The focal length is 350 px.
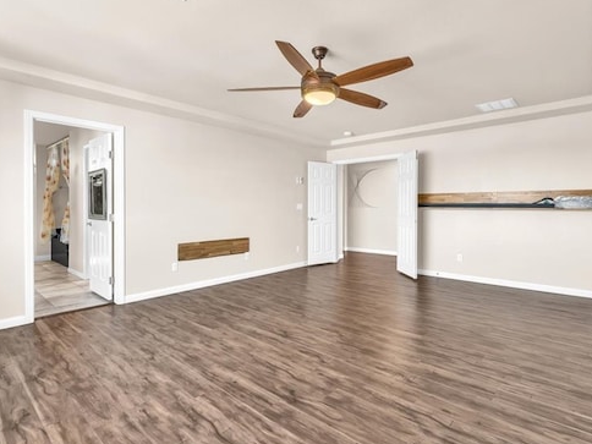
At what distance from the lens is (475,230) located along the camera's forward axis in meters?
5.56

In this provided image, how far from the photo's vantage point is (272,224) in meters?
6.42

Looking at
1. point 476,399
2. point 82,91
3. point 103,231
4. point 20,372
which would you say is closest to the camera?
point 476,399

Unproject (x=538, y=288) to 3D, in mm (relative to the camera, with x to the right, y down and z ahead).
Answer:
(3526, 953, 4958)

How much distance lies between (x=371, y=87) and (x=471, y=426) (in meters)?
3.29

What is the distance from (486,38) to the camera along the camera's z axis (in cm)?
275

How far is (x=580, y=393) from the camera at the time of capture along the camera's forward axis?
2285 millimetres

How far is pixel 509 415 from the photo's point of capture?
206 centimetres

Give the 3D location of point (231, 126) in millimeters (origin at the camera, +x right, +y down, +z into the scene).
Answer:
(-1002, -1508, 5480)

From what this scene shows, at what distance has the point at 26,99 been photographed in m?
3.72

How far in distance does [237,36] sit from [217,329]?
2.72 metres

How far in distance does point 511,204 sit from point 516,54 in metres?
2.67

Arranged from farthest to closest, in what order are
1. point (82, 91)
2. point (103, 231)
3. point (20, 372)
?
point (103, 231)
point (82, 91)
point (20, 372)

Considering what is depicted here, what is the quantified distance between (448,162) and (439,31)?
3.57 m

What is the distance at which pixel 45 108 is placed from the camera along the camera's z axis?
3.84 meters

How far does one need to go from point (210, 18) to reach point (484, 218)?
192 inches

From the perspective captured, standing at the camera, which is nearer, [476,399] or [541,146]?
[476,399]

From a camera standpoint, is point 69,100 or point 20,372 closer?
point 20,372

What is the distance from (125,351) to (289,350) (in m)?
1.40

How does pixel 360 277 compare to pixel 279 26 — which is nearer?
pixel 279 26

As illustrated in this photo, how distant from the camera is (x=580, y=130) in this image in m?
4.59

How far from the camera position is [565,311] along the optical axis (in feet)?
13.2

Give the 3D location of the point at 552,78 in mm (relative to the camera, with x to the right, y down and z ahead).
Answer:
(2715, -1516, 3557)
